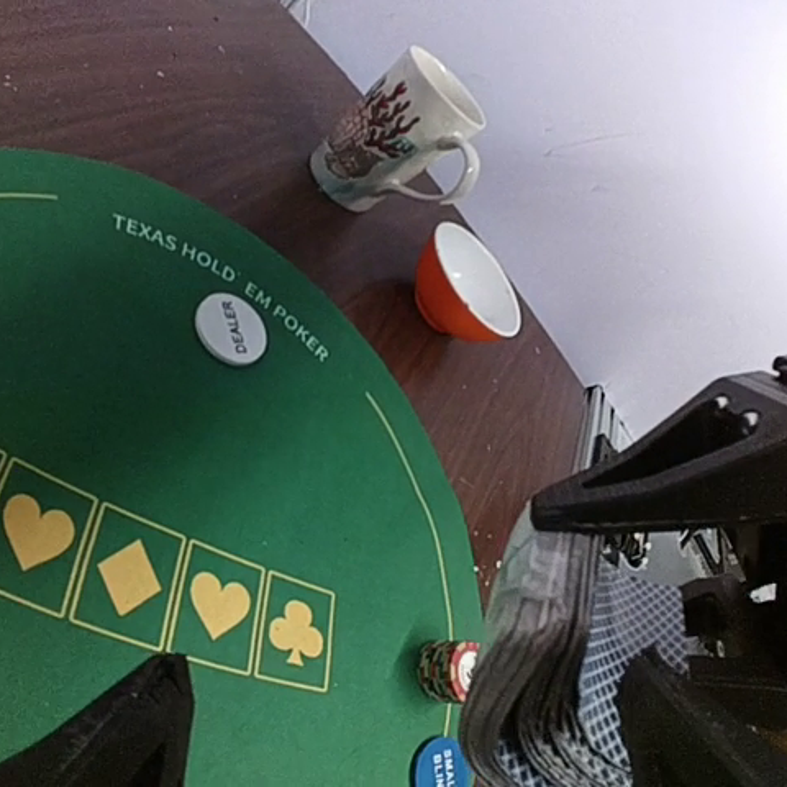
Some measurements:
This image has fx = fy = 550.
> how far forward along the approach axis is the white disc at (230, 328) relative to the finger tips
Something like 9.2 in.
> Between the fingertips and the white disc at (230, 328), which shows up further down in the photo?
In the photo, the fingertips appear further down.
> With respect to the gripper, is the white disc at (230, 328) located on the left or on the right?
For the white disc at (230, 328), it's left.
